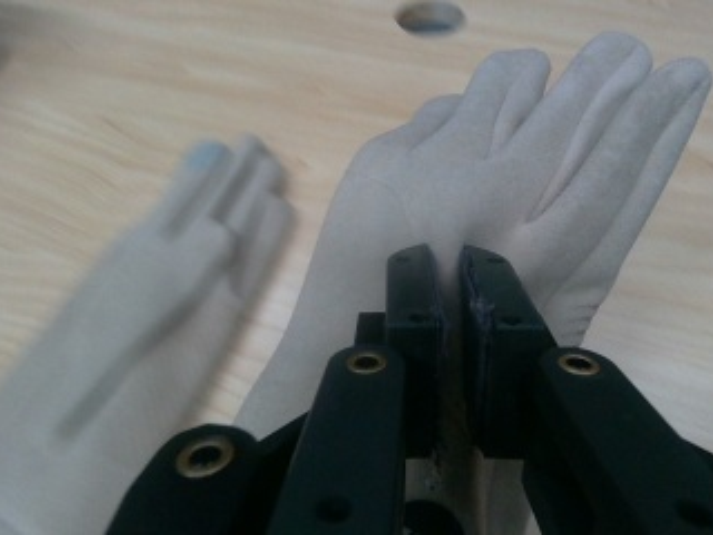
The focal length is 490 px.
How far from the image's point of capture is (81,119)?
31.0 centimetres

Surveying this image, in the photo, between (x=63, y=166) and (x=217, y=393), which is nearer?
(x=217, y=393)

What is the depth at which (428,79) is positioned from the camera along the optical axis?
30.4 cm

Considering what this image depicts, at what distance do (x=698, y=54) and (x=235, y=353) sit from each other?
1.106 ft

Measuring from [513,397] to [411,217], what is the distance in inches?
1.81

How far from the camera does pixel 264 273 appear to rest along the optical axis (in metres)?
0.232

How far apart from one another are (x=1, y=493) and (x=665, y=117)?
0.246 metres

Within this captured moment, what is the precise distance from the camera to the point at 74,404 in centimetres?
20.5

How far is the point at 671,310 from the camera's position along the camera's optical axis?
0.200 metres

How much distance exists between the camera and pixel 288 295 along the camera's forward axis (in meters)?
0.224

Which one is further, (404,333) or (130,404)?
(130,404)

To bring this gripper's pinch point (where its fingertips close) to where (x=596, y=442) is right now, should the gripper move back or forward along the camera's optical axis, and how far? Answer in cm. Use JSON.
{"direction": "back", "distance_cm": 5.8}

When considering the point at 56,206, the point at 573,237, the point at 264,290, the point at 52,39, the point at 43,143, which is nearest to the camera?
the point at 573,237

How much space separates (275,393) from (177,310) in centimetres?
9.7

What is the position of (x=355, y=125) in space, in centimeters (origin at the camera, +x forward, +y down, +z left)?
(28.5, -8.3, 0.0)

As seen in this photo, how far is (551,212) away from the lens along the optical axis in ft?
0.318

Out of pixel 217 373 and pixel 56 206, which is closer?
pixel 217 373

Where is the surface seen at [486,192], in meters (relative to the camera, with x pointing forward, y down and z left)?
(0.098, -0.015, -0.027)

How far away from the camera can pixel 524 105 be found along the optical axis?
0.392 feet

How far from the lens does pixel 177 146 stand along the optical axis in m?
0.288

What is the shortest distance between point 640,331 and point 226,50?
1.017 ft

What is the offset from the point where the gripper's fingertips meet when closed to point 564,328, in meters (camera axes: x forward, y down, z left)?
(0.020, 0.011, -0.040)

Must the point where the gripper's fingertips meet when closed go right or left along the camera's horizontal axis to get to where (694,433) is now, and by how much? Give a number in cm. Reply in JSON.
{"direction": "right", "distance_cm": 10.9}

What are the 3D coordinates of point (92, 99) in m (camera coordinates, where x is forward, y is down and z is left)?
(0.320, -0.107, 0.167)

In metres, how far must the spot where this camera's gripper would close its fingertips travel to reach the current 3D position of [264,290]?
0.130

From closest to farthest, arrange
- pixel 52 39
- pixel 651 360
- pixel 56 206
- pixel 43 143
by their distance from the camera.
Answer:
pixel 651 360 → pixel 56 206 → pixel 43 143 → pixel 52 39

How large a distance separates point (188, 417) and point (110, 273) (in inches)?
3.44
